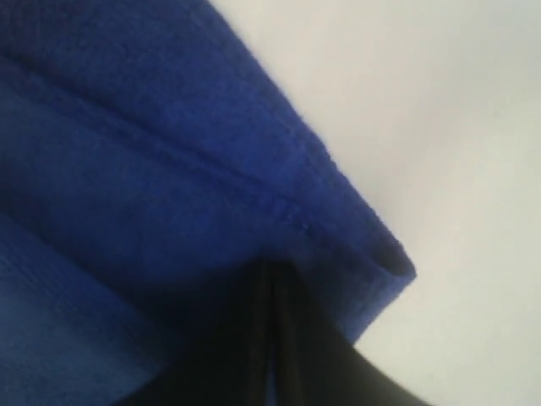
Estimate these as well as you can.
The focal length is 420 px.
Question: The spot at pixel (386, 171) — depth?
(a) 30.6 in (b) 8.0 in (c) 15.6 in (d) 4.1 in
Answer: d

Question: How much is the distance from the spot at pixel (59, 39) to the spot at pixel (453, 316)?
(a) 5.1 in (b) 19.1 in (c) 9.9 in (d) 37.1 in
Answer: a

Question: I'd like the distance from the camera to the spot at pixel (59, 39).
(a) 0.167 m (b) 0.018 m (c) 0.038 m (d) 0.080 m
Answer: d

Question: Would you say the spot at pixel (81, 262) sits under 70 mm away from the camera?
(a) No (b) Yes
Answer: a

